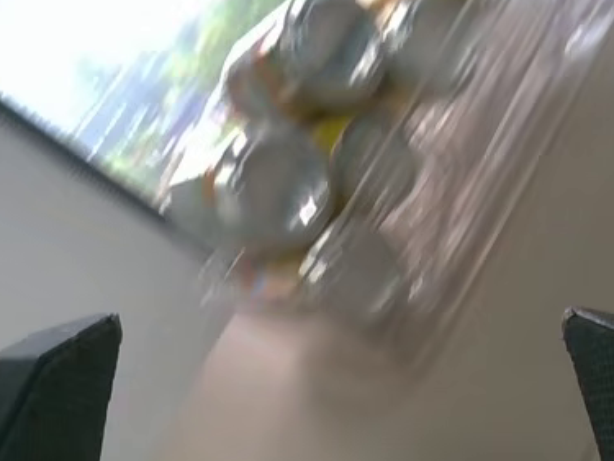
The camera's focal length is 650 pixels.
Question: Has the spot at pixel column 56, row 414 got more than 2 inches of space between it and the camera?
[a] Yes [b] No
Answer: a

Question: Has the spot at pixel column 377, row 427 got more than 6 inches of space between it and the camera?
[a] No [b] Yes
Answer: b

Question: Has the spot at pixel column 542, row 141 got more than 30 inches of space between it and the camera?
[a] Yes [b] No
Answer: b

